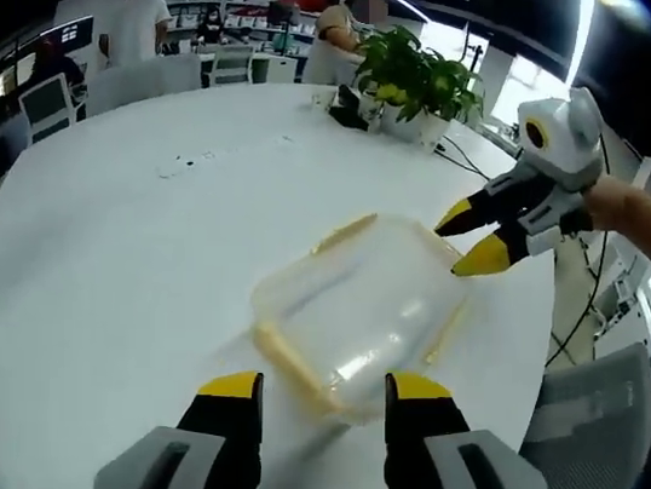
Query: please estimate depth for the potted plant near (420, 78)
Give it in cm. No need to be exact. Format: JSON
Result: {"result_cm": 51}
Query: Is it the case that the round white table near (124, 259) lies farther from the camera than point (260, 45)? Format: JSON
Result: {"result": false}
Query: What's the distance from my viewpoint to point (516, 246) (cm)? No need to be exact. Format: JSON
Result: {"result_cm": 15}
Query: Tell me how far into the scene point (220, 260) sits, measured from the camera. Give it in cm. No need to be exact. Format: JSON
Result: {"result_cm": 24}
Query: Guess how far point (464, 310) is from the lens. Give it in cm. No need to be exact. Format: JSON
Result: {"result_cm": 27}
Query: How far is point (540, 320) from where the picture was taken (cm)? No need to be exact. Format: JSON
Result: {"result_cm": 29}
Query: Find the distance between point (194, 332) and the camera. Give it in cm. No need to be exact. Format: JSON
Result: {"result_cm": 18}
